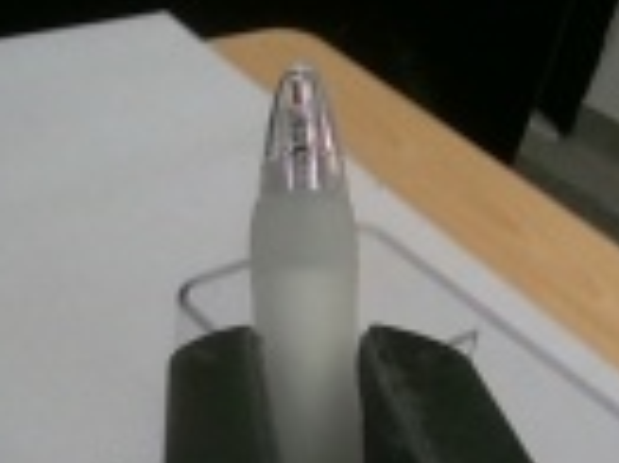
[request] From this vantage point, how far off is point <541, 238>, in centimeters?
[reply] 50.7
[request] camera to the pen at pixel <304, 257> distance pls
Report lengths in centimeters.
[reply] 9.7
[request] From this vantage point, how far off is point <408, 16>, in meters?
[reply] 1.542
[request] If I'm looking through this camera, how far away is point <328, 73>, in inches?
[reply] 24.5
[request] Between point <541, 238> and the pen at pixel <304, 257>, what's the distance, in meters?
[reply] 0.425
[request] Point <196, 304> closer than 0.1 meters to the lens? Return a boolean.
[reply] False
